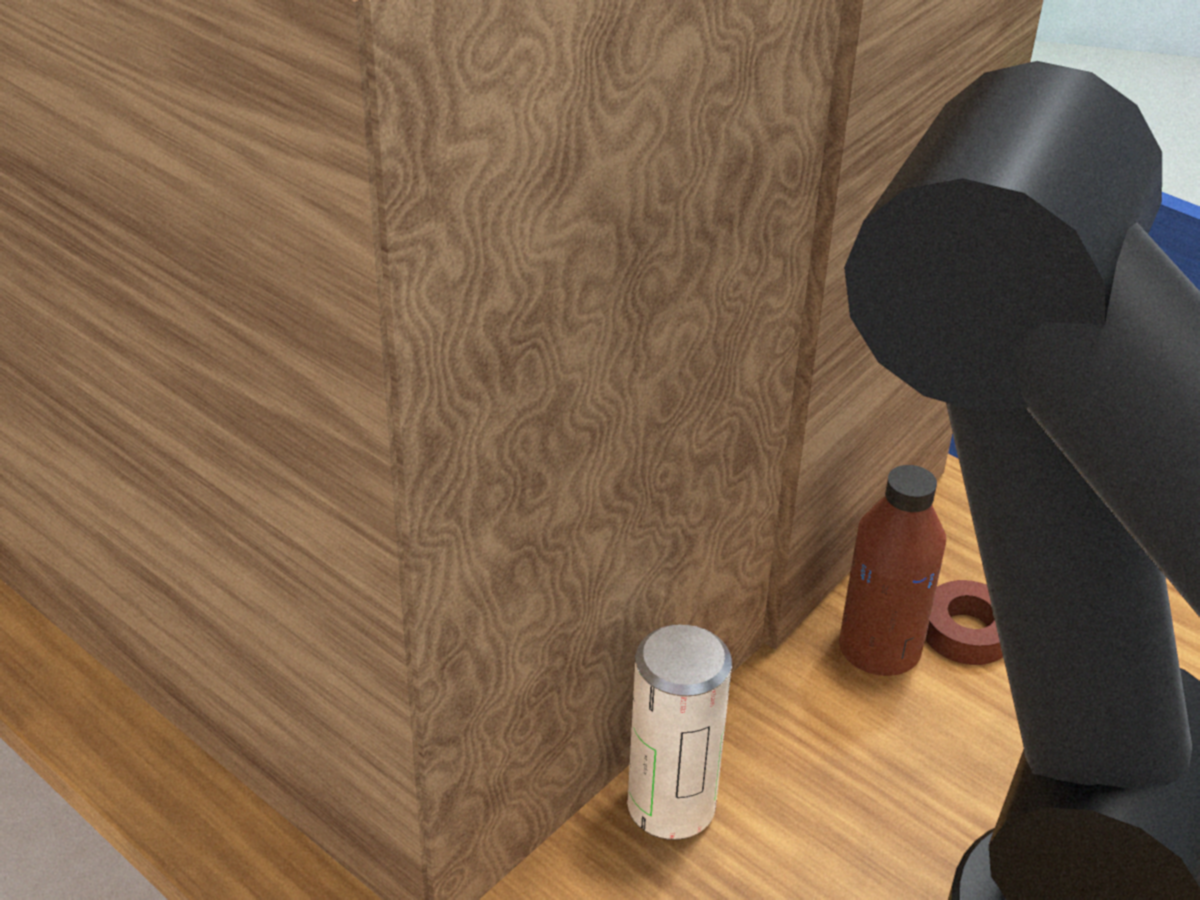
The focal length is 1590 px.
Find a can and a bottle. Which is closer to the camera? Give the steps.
Can: pixel (677, 730), depth ≈ 87.5 cm
Bottle: pixel (894, 576), depth ≈ 99.1 cm
Depths: 87.5 < 99.1
Closer: can
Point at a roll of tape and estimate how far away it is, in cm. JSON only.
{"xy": [959, 636], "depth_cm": 105.0}
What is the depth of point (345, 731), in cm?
82.8
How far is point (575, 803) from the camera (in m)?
0.949
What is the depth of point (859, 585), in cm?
101.5
